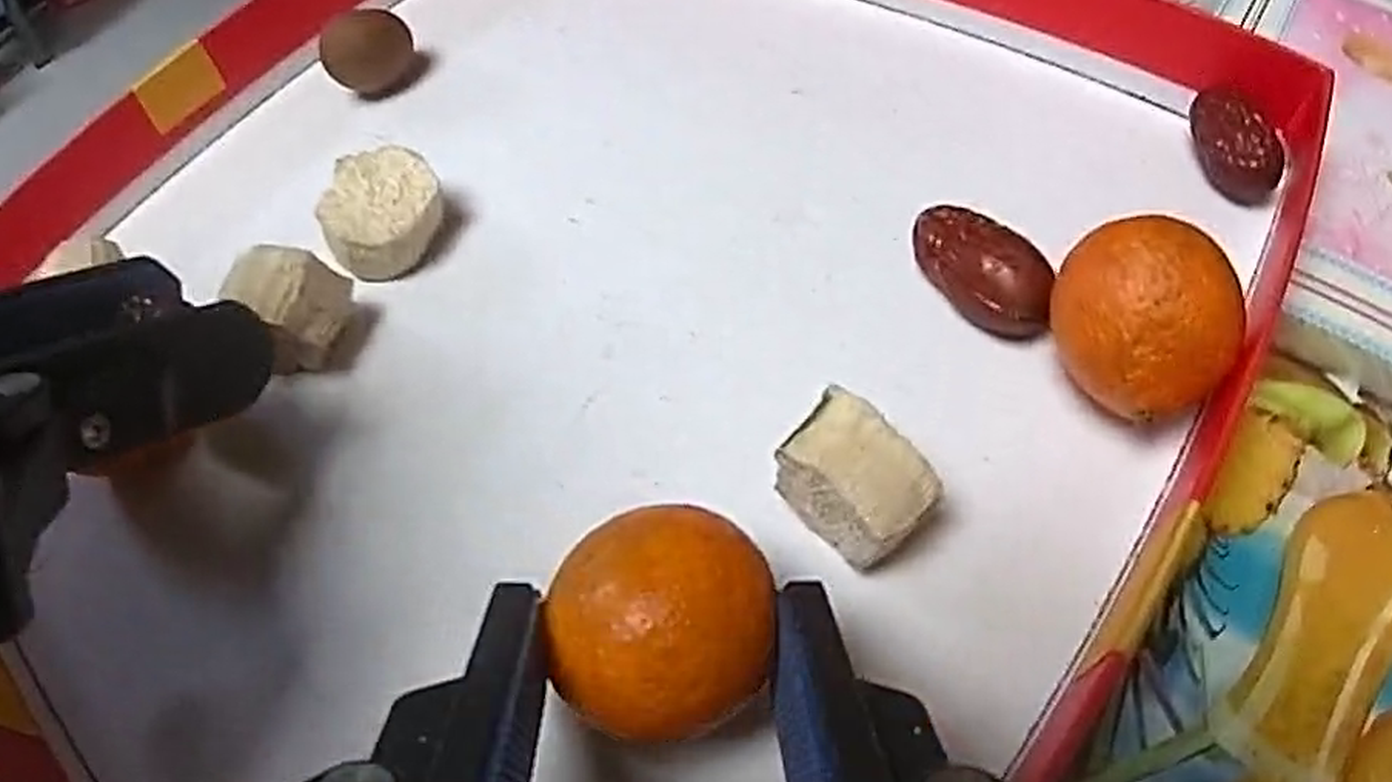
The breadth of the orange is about 1.1 in.
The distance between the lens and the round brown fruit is 9.1 in.
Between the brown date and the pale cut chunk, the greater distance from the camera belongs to the brown date.
